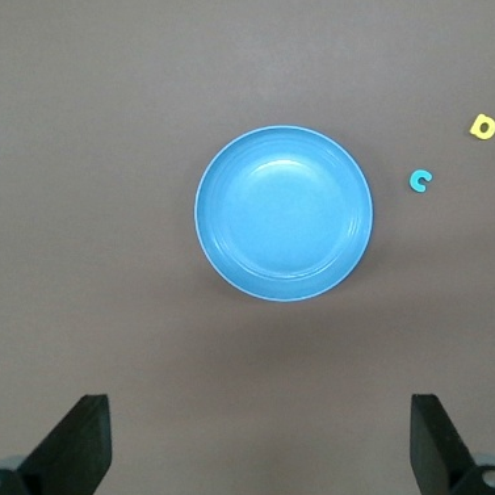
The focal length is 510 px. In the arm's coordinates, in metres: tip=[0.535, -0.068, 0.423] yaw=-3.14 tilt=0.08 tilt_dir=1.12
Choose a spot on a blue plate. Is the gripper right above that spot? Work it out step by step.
Blue plate: at (284, 213)
Going straight down, the gripper lands at: (298, 207)
Gap right in the picture ≈ -0.016 m
Gap up in the picture ≈ -0.007 m
Picture right, in the arm's axes = (cos(yaw), sin(yaw)) = (cos(-3.14), sin(-3.14)) = (-1.000, -0.002)
Picture up, in the arm's axes = (-sin(yaw), cos(yaw)) = (0.002, -1.000)
Move = gap right × picture right + gap up × picture up = -0.016 × (-1.000, -0.002) + (-0.007) × (0.002, -1.000) = (0.016, 0.007) m
Target = tip + move = (0.535, -0.068) + (0.016, 0.007) = (0.551, -0.061) m
Length of the move = √(0.016² + 0.007²) = 0.017 m
Lined up (within 0.02 m)? 0.017 < 0.02, so yes
